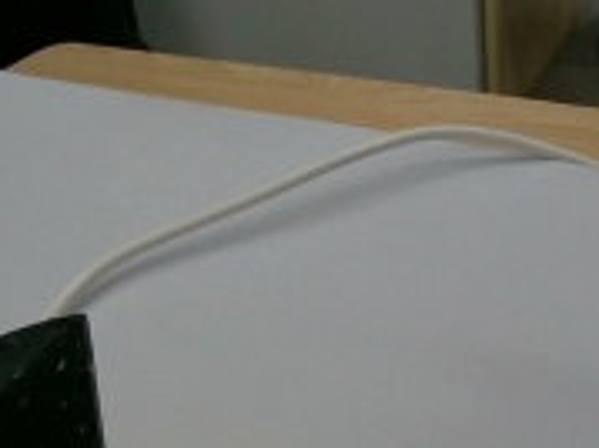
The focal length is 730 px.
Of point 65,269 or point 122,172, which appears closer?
point 65,269

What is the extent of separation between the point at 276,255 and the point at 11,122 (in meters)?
0.270

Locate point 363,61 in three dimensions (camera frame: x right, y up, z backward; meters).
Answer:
(0.136, 0.333, -1.537)

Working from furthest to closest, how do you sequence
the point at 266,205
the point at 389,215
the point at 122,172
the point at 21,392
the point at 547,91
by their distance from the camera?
the point at 547,91 > the point at 122,172 > the point at 266,205 > the point at 389,215 > the point at 21,392

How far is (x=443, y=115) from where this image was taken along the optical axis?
1.510 ft

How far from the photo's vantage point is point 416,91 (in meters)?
0.496

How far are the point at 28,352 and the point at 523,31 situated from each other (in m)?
1.567

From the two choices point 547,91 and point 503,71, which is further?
point 547,91

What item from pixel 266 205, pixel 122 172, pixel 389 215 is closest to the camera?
pixel 389 215

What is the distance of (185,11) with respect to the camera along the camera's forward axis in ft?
5.435

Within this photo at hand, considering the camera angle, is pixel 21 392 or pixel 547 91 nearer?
pixel 21 392

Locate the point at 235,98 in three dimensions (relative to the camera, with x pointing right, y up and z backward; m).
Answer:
(-0.043, 0.088, -0.534)

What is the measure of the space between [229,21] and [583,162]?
1.359 meters

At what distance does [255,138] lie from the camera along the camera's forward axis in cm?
44.0

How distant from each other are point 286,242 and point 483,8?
1.158m

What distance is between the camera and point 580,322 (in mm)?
269

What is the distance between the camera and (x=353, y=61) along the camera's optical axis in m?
1.547

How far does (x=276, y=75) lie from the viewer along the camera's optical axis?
55.6 cm

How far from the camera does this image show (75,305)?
0.335 m

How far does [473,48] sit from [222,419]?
4.190 feet

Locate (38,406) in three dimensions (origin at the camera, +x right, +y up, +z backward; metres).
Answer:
(-0.029, -0.020, -0.083)

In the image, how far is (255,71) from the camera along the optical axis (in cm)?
57.0

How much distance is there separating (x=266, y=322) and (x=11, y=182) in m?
0.219
